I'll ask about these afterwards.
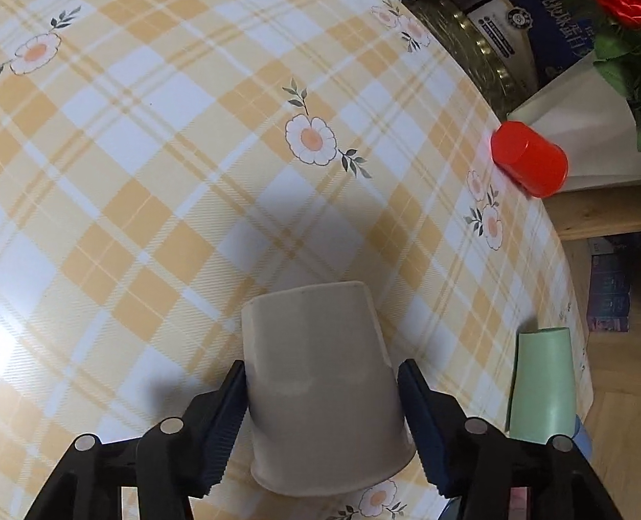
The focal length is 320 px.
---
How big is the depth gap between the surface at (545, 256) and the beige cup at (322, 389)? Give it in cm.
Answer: 21.8
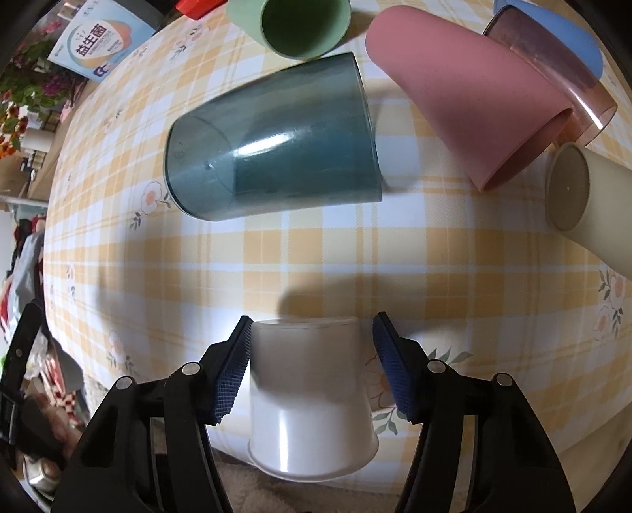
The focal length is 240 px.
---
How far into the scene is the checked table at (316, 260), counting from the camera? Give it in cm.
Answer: 13.2
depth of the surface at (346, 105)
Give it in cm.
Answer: 6.4
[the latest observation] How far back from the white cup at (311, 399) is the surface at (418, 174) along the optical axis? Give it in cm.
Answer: 3.4
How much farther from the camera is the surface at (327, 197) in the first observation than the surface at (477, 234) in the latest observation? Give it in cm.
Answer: 4.8
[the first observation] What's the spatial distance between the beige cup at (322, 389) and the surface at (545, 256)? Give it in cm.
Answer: 34.8
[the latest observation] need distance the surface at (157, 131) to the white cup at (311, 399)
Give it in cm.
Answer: 24.9
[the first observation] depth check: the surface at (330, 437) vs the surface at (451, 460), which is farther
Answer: surface at (330, 437)
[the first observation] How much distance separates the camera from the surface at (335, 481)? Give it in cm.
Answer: 7.7
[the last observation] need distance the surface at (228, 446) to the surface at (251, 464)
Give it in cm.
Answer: 2.5
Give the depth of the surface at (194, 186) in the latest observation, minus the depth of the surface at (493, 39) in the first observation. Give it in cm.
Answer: -28.2
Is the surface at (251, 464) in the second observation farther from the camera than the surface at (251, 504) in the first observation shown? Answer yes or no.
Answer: Yes.
